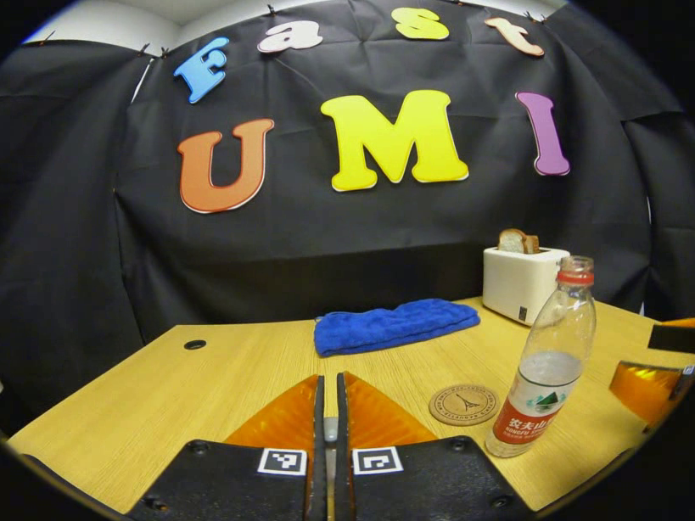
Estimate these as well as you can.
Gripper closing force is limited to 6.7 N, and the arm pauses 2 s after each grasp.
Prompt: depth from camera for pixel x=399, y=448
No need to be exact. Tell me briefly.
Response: Approximately 7 cm.

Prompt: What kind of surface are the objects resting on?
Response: They are resting on a light wood-grain tabletop.

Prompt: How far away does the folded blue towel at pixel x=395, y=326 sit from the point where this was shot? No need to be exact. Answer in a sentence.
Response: The folded blue towel at pixel x=395, y=326 sits about 51 cm away.

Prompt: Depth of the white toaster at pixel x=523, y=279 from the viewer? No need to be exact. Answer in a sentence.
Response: The depth is 44 cm.

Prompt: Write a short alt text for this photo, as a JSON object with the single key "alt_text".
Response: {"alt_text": "Wide-angle view past a gripper's orange fingers toward a few everyday items, with colorful letters on a black curtain behind."}

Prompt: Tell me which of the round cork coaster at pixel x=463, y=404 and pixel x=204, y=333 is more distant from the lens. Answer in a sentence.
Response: That would be pixel x=204, y=333.

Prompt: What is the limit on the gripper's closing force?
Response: The gripper's closing force is limited to 6.7 N.

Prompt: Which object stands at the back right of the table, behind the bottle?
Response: A white toaster

